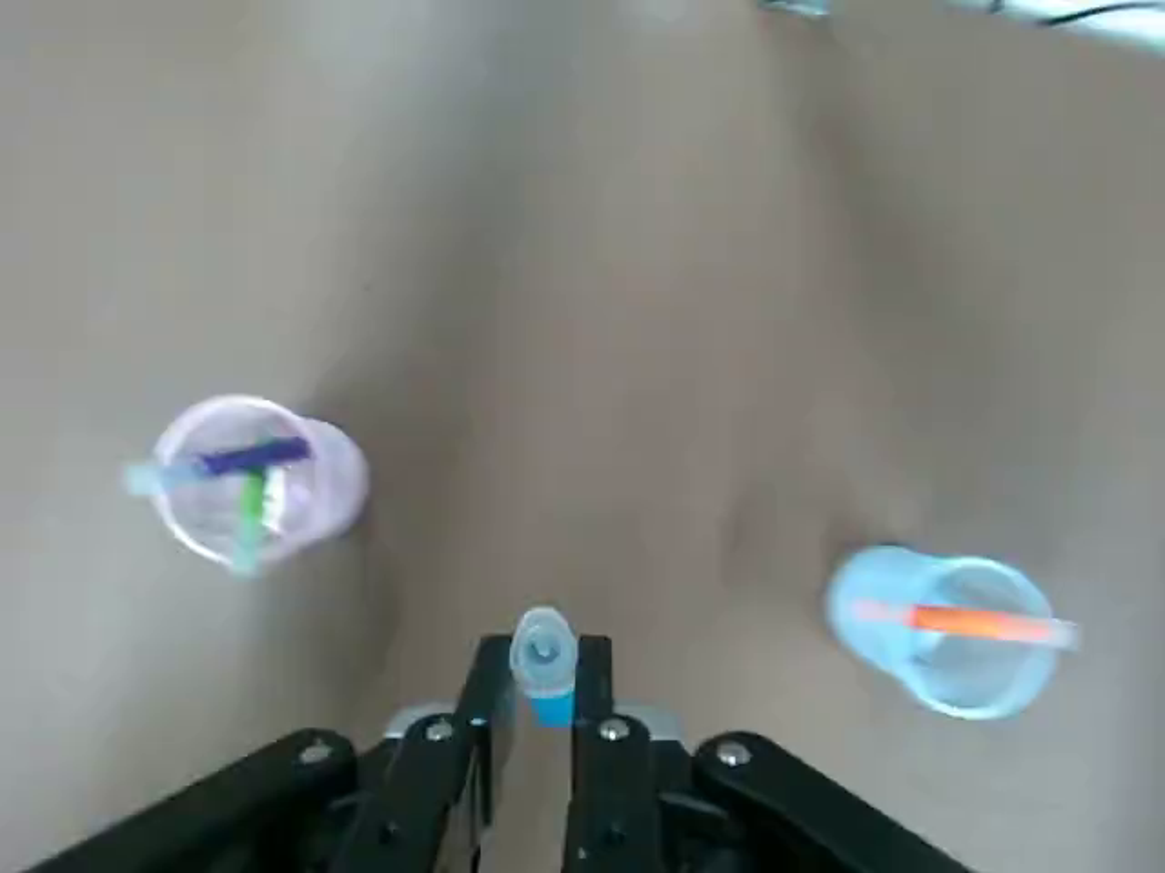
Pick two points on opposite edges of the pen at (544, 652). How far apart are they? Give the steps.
Real span ≈ 2.5 cm
Edges: (544, 606), (544, 724)
Span in pixels = 724 - 606 = 118 px
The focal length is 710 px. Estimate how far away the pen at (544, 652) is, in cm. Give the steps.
Depth = focal length × real span / span in pixels = 710 × 2.5 / 118 = 15.0 cm
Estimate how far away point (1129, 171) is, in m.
0.524
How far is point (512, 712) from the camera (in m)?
0.144
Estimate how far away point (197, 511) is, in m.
0.387
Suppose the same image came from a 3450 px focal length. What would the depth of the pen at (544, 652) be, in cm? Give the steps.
Depth = focal length × real span / span in pixels = 3450 × 2.5 / 118 = 73.1 cm
